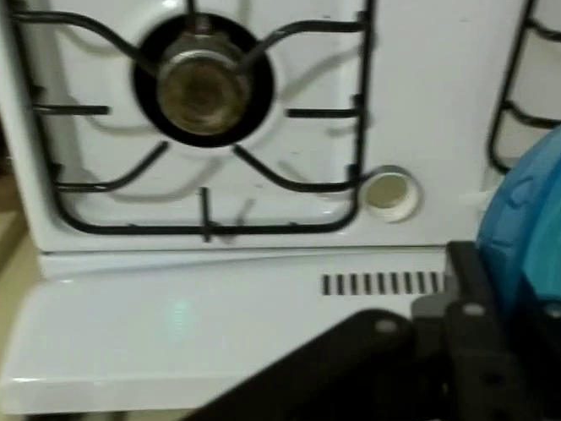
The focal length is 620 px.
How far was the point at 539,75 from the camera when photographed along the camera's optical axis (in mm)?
427

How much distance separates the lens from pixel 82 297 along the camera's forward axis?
499mm

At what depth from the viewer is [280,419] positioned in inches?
3.70

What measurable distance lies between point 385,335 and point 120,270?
1.398 feet

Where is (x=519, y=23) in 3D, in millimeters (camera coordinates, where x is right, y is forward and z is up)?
(162, 407, 128)

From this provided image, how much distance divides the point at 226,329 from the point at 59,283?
0.472 ft

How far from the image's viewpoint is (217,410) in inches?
3.85

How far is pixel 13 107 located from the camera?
0.447 meters

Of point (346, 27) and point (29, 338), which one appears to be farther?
point (29, 338)

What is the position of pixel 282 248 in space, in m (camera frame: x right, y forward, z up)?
(0.003, 0.506, -0.031)

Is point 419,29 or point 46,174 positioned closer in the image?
point 419,29

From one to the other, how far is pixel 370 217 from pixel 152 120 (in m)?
0.178

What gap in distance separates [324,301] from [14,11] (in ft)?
0.932

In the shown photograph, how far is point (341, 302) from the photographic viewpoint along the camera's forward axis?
46.8 cm

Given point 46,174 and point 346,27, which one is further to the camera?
point 46,174

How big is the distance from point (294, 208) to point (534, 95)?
20.0 cm

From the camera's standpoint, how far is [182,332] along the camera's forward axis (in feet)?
1.526

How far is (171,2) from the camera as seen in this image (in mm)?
430

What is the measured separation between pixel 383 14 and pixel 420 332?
0.328 m

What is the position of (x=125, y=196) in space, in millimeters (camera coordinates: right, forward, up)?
(-115, 489, 10)

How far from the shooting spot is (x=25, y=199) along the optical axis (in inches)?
19.03
